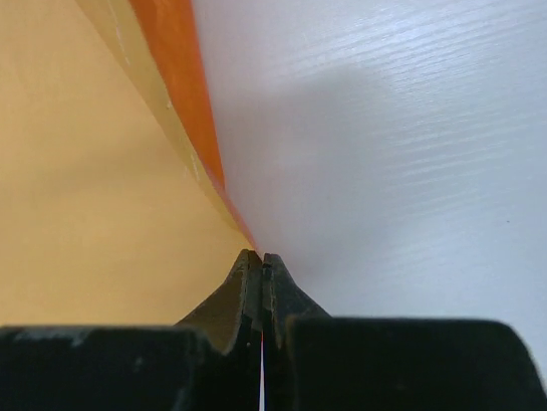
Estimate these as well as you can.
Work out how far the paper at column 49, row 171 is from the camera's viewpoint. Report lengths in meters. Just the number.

0.188

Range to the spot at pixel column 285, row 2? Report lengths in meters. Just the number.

0.156

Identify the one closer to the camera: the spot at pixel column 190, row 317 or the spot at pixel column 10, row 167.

spot at pixel column 190, row 317

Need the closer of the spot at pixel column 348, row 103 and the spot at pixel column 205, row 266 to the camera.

spot at pixel column 348, row 103

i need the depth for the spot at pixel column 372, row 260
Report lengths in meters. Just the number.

0.177

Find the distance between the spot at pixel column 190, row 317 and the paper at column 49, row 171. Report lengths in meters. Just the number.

0.142

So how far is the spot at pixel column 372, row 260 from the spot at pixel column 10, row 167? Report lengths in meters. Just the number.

0.181

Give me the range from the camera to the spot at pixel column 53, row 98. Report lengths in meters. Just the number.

0.179

